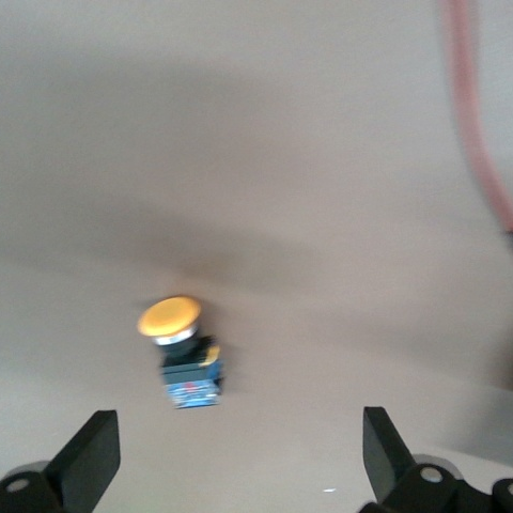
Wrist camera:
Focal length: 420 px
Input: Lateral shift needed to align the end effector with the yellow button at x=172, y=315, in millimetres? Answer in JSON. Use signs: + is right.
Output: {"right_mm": -55}
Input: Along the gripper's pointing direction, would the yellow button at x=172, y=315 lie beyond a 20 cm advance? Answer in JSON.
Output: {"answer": false}
